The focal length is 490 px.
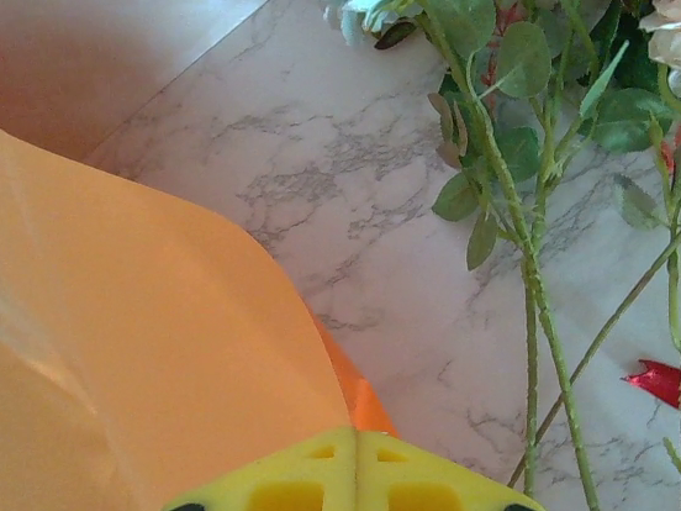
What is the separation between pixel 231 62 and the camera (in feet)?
1.270

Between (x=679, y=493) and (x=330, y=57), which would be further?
(x=330, y=57)

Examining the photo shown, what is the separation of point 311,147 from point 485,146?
13.3 centimetres

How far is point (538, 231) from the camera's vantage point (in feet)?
0.815

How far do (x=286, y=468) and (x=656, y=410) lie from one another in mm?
226

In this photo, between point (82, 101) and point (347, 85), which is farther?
point (82, 101)

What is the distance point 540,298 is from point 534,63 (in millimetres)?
109

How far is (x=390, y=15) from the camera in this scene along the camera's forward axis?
0.931ft

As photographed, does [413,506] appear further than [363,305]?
No

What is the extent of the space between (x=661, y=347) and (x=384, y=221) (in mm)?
164

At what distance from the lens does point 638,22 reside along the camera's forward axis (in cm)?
23.5

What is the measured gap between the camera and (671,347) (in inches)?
8.92

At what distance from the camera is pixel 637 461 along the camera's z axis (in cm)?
22.8

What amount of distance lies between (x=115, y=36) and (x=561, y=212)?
0.329 meters

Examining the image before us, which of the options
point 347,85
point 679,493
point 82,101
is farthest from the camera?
point 82,101

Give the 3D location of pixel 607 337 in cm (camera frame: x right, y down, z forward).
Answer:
(13.5, 4.2, 24.0)

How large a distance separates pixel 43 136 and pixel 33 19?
0.124 metres

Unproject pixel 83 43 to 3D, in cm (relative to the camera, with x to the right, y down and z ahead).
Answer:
(-18.4, -15.2, 35.4)

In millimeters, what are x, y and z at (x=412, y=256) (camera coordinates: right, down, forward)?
(44, 0, 296)

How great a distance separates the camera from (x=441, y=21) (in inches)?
9.51

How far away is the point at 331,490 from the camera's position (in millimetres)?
68

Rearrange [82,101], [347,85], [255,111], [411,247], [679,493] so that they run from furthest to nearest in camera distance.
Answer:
1. [82,101]
2. [255,111]
3. [347,85]
4. [411,247]
5. [679,493]

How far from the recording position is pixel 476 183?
0.259 m
